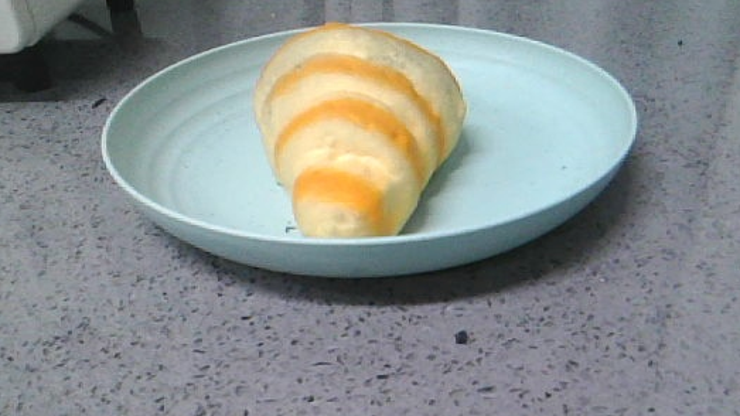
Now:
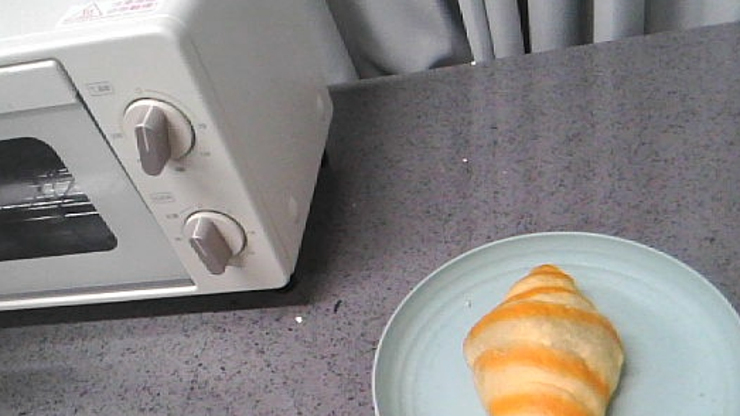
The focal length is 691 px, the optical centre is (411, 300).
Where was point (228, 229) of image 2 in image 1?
out of view
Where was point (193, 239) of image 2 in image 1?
out of view
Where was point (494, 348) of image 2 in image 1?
[289, 71]
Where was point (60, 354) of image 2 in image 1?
out of view
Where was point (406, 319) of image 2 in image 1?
[183, 85]
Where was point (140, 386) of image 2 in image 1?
out of view
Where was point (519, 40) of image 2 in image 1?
out of view
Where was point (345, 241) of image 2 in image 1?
[132, 58]
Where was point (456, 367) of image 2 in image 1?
[245, 144]
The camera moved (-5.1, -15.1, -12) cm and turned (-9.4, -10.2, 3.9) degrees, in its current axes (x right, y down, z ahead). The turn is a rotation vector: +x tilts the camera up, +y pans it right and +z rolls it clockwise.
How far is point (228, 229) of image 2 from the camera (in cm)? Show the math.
In image 1: out of view, so can't triangulate
Estimated depth ≈ 41.4 cm
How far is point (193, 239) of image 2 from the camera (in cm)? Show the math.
In image 1: out of view, so can't triangulate
Estimated depth ≈ 40.3 cm
